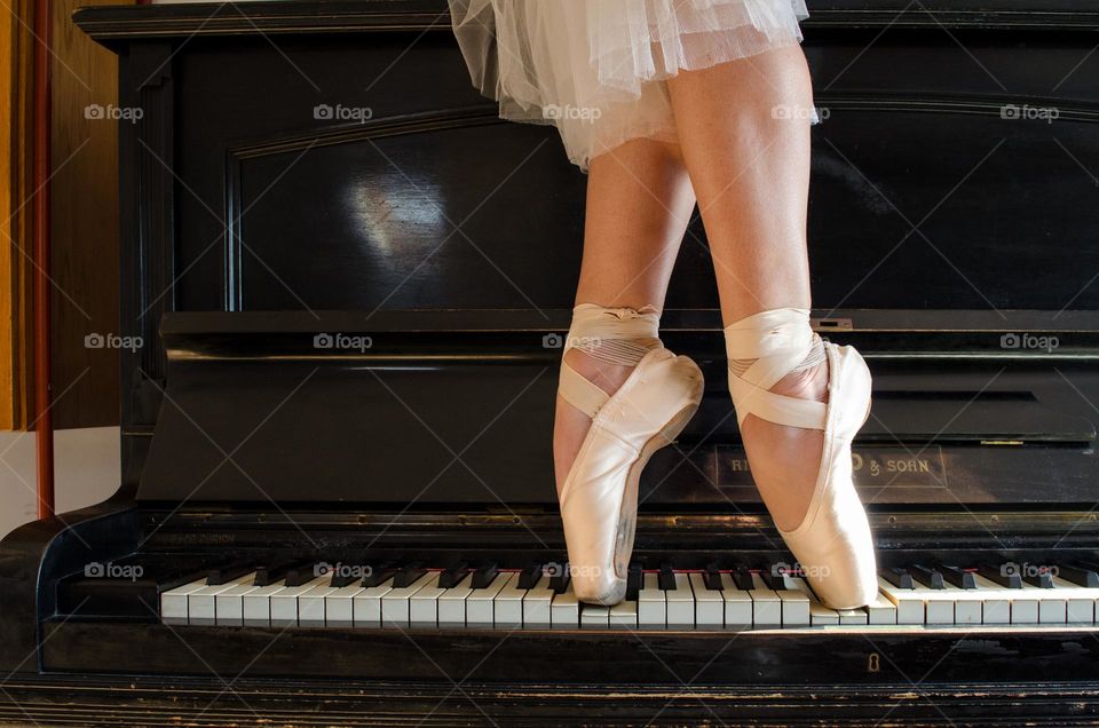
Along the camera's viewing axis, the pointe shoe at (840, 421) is 68.8 centimetres out.
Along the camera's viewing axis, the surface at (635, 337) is 78.7 centimetres out.
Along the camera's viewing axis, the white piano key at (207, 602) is 76.0 centimetres out.
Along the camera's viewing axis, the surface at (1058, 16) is 102.3 centimetres out.
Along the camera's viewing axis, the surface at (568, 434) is 76.7 centimetres out.
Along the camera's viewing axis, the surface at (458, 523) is 92.0 centimetres out.
